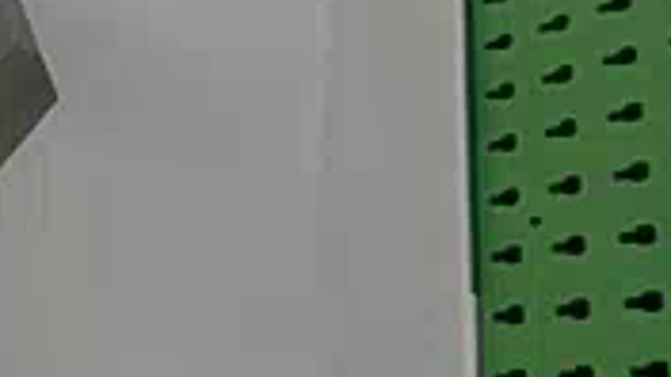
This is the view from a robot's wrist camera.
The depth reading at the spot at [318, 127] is 57.5 cm.
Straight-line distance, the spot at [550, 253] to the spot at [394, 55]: 20.2 cm.
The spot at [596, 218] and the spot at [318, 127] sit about 24.6 cm from each other.
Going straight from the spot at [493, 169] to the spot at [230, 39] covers 31.7 cm.
